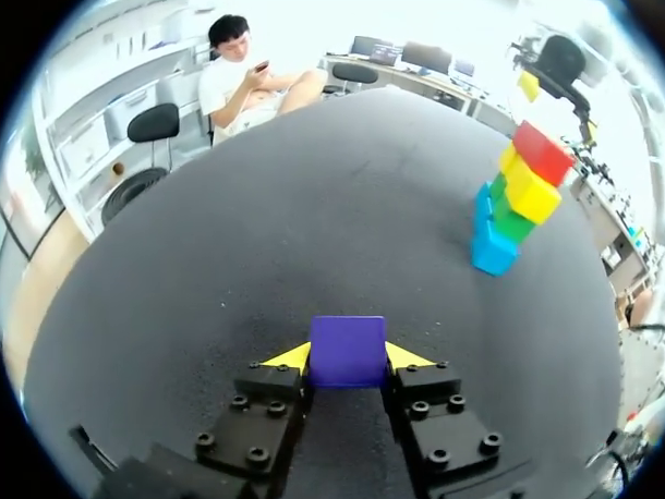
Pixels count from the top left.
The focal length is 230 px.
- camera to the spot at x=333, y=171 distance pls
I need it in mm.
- 227 mm.
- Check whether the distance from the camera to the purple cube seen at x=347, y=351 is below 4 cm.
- No.
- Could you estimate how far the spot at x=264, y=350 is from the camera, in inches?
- 4.5 in.
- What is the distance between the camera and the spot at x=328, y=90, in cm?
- 190.1 cm.
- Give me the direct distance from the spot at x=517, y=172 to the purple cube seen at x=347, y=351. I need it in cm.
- 17.2 cm.
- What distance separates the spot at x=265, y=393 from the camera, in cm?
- 6.4 cm.
